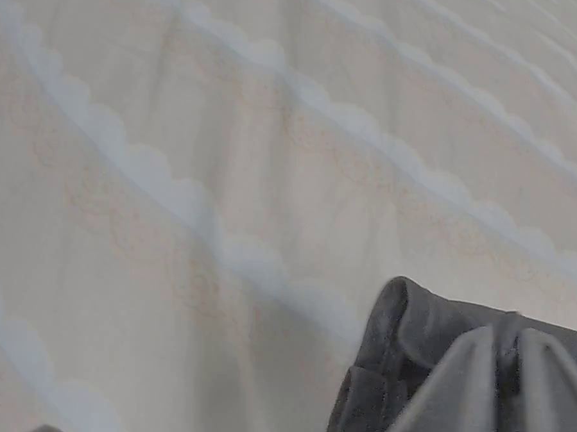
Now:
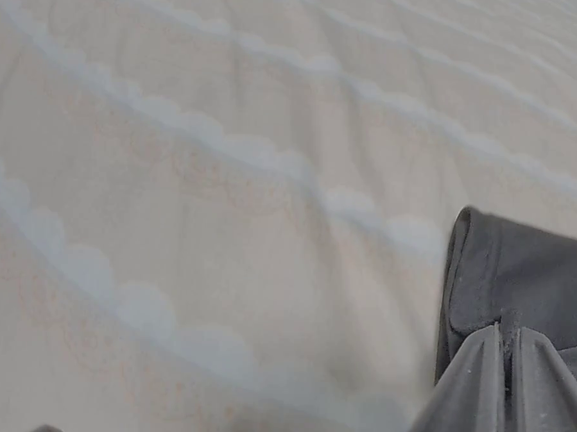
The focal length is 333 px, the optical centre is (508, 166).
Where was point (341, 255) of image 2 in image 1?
[223, 327]
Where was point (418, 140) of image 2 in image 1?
[356, 173]
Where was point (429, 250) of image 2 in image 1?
[333, 331]
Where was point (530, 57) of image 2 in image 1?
[532, 69]
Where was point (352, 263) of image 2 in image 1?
[235, 340]
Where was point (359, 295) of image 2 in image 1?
[238, 380]
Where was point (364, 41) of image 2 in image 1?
[330, 26]
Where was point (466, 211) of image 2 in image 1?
[397, 281]
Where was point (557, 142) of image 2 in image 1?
[536, 187]
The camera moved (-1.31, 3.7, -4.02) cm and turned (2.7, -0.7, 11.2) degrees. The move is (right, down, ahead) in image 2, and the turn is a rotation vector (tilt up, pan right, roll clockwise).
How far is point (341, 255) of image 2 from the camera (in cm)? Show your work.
Same point in image 1: (223, 327)
Lens distortion: too large to triangulate
Depth: about 11.7 cm
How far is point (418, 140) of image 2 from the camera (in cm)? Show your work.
Same point in image 1: (356, 173)
Lens distortion: too large to triangulate
Depth: about 18.0 cm
